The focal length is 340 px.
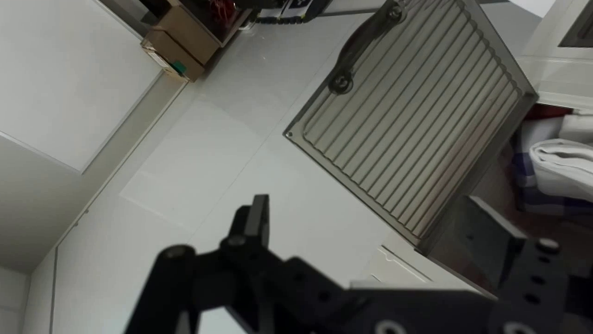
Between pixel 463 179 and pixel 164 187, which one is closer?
pixel 463 179

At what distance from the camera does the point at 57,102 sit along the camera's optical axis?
2093mm

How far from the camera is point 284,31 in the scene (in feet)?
6.17

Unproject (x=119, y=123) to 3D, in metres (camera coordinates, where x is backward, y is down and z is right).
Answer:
(-2.278, -0.294, -1.188)

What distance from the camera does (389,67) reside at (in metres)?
0.31

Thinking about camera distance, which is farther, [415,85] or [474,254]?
[415,85]

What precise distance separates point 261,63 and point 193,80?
58.4 cm

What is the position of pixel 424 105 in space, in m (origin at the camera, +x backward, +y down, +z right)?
(-0.327, -0.059, 0.123)

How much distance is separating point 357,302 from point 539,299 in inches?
1.80

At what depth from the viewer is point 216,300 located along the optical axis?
4.47 inches

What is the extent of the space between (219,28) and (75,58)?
2.931 ft

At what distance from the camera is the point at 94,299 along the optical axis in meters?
1.49

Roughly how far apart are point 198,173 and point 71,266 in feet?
3.28

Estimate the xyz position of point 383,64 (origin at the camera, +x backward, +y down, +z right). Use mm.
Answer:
(-304, -92, 78)

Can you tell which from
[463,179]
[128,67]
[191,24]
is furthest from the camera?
[128,67]

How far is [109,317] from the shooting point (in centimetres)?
132.7

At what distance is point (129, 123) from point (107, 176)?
38.7 cm

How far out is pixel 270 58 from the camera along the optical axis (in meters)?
1.79

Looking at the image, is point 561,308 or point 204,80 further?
point 204,80

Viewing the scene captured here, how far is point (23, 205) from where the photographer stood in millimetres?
2122

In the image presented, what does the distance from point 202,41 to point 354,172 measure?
2.07 metres

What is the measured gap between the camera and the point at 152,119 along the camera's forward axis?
236.6 cm

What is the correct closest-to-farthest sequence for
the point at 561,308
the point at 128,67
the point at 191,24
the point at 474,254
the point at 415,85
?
the point at 561,308
the point at 474,254
the point at 415,85
the point at 191,24
the point at 128,67
